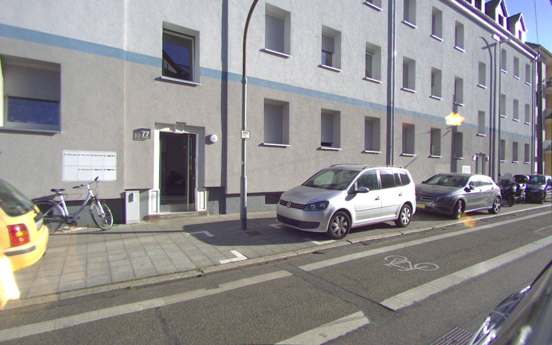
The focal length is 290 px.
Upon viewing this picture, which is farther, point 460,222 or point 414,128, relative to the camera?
point 414,128

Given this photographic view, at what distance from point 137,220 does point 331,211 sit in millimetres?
4886

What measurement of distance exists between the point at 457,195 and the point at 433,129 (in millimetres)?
7860

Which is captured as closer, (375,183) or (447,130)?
(375,183)

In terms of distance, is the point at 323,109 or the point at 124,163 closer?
the point at 124,163

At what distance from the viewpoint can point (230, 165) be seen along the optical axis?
8.80 meters

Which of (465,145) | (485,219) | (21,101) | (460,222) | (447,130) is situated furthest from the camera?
(465,145)

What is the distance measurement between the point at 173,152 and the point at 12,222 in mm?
10333

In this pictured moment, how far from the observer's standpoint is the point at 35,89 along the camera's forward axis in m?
6.53

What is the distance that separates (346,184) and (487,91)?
17742 millimetres

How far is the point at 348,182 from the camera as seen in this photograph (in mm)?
6766

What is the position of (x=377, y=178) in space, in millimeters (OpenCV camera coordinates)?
(2672, 236, 7245)

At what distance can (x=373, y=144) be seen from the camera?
42.7ft

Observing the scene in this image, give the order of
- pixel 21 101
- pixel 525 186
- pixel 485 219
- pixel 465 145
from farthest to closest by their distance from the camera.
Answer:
pixel 465 145 > pixel 525 186 > pixel 485 219 > pixel 21 101

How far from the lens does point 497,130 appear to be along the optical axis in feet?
63.6

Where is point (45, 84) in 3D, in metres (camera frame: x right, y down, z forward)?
(-5.28, -1.90, 6.63)

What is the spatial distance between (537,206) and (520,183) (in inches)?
53.9

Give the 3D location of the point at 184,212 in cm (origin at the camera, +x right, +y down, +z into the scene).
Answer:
(-251, 120, 813)

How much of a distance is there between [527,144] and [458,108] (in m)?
11.4

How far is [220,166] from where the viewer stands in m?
8.68

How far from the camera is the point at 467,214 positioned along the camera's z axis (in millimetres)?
9901

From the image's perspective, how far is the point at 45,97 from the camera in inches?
260

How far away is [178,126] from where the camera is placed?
811 cm
